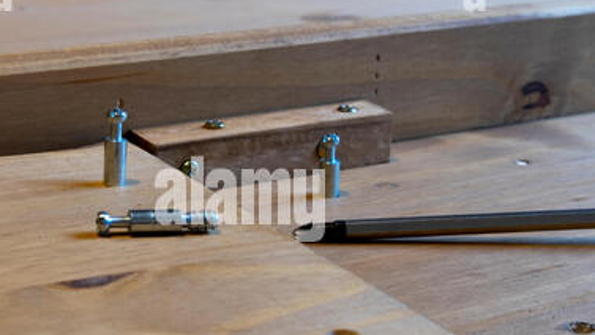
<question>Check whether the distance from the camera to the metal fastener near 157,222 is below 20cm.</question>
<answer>No.</answer>
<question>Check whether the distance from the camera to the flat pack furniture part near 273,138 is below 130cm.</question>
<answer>Yes.</answer>
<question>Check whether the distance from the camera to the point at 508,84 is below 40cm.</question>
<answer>No.</answer>
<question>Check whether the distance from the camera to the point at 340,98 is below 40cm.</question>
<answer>No.</answer>
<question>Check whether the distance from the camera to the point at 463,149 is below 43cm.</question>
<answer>No.</answer>
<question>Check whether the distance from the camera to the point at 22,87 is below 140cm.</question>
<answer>Yes.</answer>
